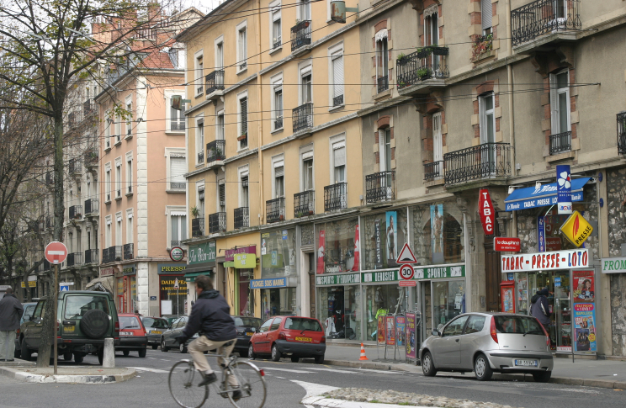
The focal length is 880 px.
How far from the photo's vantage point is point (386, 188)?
3186 cm

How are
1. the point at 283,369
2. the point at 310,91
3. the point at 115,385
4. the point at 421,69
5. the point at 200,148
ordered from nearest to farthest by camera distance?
the point at 115,385
the point at 283,369
the point at 421,69
the point at 310,91
the point at 200,148

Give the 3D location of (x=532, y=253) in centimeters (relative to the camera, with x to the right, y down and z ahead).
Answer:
(611, 138, 2461)

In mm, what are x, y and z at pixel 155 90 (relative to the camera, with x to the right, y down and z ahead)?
(-9854, -7095, 55149)

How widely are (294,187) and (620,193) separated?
18.7 m

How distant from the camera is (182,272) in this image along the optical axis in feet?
187

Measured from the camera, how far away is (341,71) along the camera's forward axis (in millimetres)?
35236

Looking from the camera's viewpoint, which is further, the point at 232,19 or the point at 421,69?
the point at 232,19

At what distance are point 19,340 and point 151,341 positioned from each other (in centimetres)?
1182

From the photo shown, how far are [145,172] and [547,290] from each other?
3765 centimetres

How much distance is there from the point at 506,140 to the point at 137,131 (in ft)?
117

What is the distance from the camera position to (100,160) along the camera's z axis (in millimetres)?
66133

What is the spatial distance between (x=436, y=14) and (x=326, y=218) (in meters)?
10.1

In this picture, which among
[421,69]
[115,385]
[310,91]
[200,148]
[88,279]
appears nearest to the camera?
[115,385]

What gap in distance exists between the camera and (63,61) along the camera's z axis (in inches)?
870

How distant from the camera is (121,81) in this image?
56.1 meters

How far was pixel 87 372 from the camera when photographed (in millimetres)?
18341

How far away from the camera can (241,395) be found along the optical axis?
11093 millimetres

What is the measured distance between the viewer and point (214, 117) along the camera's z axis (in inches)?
1829

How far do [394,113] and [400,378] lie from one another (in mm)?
14543

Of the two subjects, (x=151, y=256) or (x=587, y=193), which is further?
(x=151, y=256)

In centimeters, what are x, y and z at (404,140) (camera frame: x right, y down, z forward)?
(324, -224, 3130)

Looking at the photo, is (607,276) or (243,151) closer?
(607,276)
